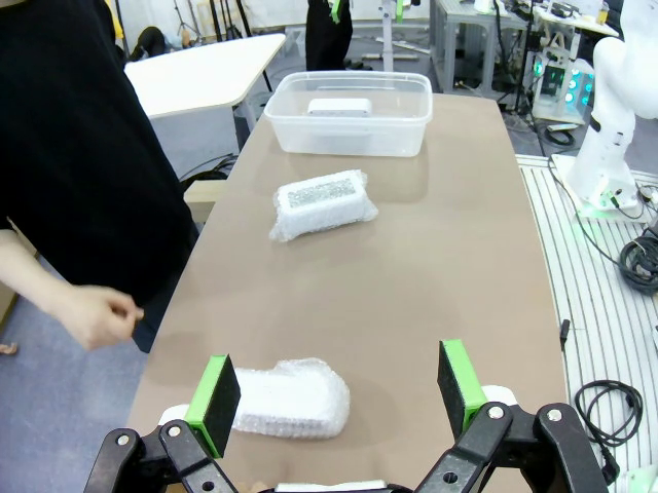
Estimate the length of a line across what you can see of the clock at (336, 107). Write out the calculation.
Physical size ≈ 13.1 cm
Edge pixels: (308, 107), (371, 107)
Apparent size = 371 − 308 = 63 px
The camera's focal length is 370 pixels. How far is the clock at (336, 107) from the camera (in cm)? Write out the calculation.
Distance = focal length × physical size / apparent size = 370 × 13.1 / 63 = 76.9 cm
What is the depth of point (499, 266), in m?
0.549
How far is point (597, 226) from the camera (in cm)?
74.0
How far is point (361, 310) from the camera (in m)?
0.526
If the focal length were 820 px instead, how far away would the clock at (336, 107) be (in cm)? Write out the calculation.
Distance = focal length × physical size / apparent size = 820 × 13.1 / 63 = 170.5 cm
